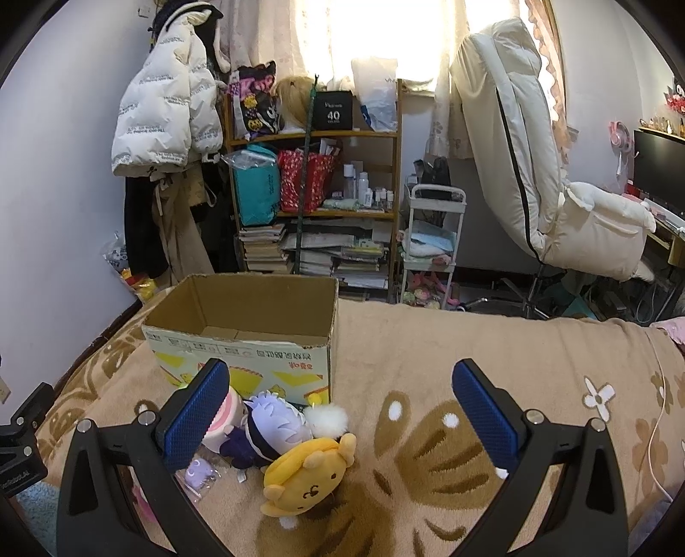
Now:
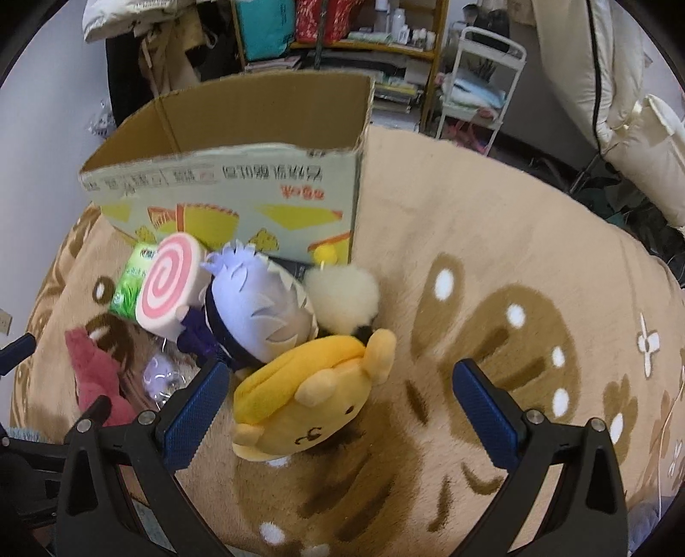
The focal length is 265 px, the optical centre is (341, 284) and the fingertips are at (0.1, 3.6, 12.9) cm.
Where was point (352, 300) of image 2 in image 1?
[332, 422]
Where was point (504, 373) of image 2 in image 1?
[446, 458]
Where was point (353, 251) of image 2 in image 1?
[332, 396]
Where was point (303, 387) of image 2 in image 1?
[306, 459]
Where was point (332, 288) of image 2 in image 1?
[320, 415]
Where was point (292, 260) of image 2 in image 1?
[294, 403]
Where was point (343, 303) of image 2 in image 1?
[327, 423]
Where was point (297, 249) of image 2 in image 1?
[297, 396]
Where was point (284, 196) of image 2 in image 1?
[291, 367]
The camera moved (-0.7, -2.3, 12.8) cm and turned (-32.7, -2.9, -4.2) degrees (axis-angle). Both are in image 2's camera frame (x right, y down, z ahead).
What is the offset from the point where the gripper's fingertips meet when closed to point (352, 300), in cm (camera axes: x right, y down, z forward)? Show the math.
Same point in image 1: (332, 422)
Lens distortion: too large to triangulate
Depth ≈ 15.9 cm
Right of the camera = (x - centre x) × depth / focal length = (352 - 341) × 15.9 / 265 = 0.7 cm
Down from the camera = (y - centre y) × depth / focal length = (300 - 284) × 15.9 / 265 = 1.0 cm
From the fingertips = (right, down, depth) - fingertips = (0.7, 1.0, 15.9) - (0.1, 3.6, 12.9) = (0.6, -2.6, 3.0) cm
Is that point where the fingertips would close? no
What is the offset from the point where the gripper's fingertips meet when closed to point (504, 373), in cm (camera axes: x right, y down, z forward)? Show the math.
Same point in image 1: (446, 458)
Lens distortion: too large to triangulate
Depth ≈ 17.6 cm
Right of the camera ≈ 13.3 cm
Down from the camera ≈ 7.2 cm
From the fingertips = (right, down, depth) - fingertips = (13.3, 7.2, 17.6) - (0.1, 3.6, 12.9) = (13.2, 3.6, 4.7) cm
Is that point where the fingertips would close? no
